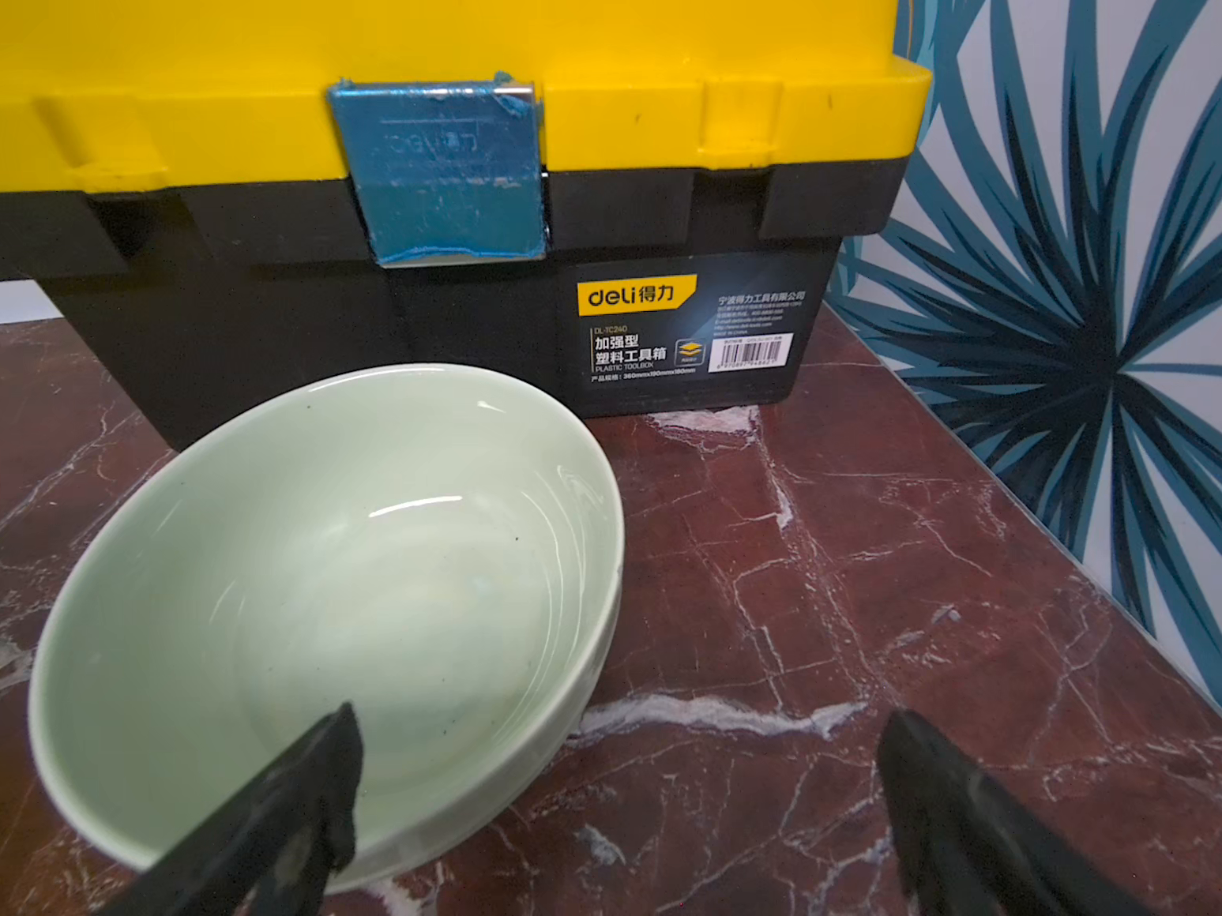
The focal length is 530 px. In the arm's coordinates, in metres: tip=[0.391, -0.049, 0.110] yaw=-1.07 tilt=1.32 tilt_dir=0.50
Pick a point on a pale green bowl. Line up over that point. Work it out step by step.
Pale green bowl: pixel (374, 549)
Going straight down, the gripper lands at: (608, 878)
Gap right in the image ~ -0.096 m
Gap up in the image ~ 0.099 m
Image right, in the arm's axes = (cos(yaw), sin(yaw)) = (cos(-1.07), sin(-1.07)) = (0.480, -0.877)
Image up, in the arm's axes = (-sin(yaw), cos(yaw)) = (0.877, 0.480)
Move = gap right * image right + gap up * image up = -0.096 * (0.480, -0.877) + 0.099 * (0.877, 0.480) = (0.041, 0.132) m
Goal = tip + move = (0.391, -0.049) + (0.041, 0.132) = (0.432, 0.083) m
Length of the move = sqrt(0.041**2 + 0.132**2) = 0.138 m
Already lined up (within 0.02 m)? 0.138 >= 0.02, so no
